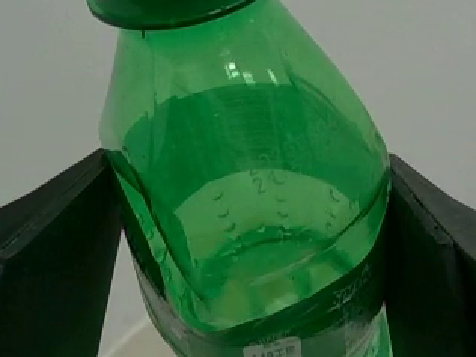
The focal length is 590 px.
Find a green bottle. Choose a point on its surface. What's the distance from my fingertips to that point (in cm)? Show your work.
Where the fingertips would meet: at (244, 167), depth ≈ 14.9 cm
Green bottle: at (235, 213), depth ≈ 10.6 cm
Ahead = object depth − fingertip depth = 10.6 − 14.9 = -4.3 cm
Right of the fingertips ≈ 0.0 cm
Down from the fingertips ≈ 0.3 cm
Distance = √(ahead² + right² + down²) = √((-4.3)² + 0.0² + 0.3²) = 4.3 cm
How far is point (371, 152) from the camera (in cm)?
12.1
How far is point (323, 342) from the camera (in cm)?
12.2
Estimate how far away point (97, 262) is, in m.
0.124
